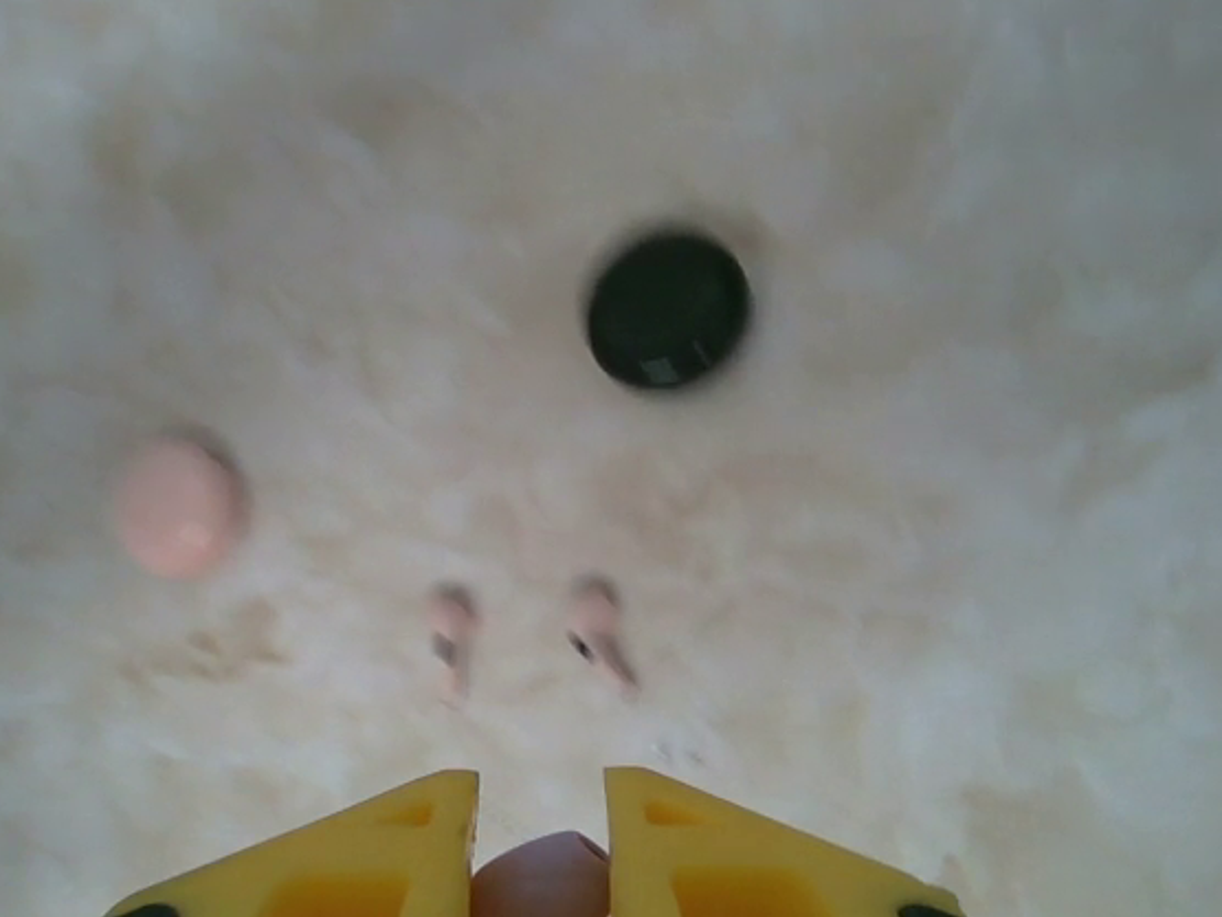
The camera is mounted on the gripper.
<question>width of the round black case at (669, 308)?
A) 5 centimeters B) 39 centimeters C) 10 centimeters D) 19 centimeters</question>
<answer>A) 5 centimeters</answer>
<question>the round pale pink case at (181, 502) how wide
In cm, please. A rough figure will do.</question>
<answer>5 centimeters</answer>
